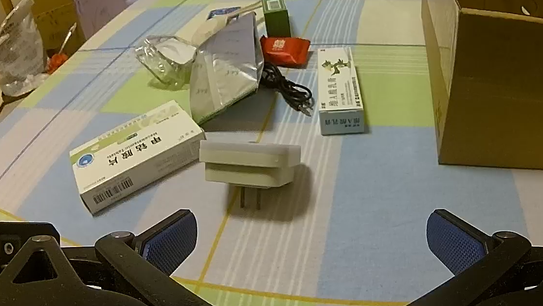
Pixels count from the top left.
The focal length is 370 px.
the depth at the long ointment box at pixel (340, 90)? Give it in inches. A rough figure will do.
13 in.

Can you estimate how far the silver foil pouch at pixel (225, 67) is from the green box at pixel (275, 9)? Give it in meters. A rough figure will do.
0.14 m.

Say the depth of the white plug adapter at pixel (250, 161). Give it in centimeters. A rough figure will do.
23 cm.

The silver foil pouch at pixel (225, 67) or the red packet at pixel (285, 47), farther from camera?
The red packet.

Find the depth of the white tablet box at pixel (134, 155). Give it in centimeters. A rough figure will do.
29 cm.

